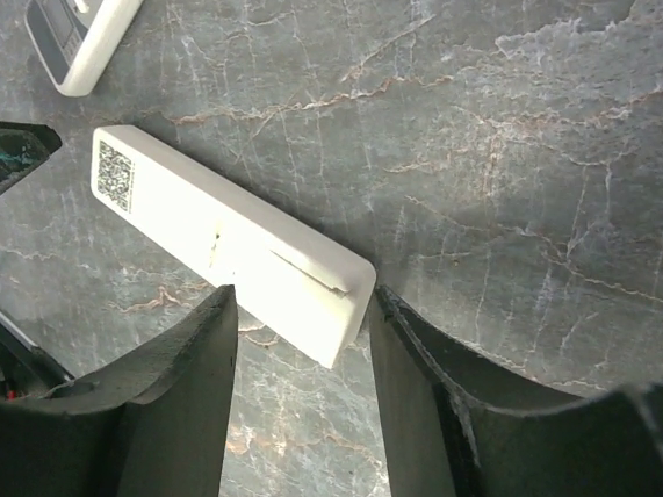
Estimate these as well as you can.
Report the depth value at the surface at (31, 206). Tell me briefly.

I'd say 12.9 in.

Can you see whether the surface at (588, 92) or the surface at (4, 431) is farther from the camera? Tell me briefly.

Looks like the surface at (588, 92).

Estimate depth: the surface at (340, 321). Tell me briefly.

It's about 6.5 in away.

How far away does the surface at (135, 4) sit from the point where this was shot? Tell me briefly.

I'd estimate 8.3 in.

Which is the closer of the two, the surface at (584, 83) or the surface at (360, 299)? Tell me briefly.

The surface at (584, 83) is nearer the lens.

